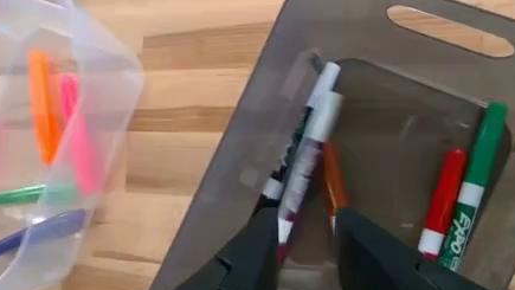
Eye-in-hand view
Q: Is 6.2cm more than the distance from the fingertips to the white-barrelled marker located at (x=304, y=149)? Yes or no?
A: No.
Q: How close are the fingertips to the bin located at (x=409, y=134), distance-wise?
A: Straight-line range from the fingertips to the bin located at (x=409, y=134): 13.9cm.
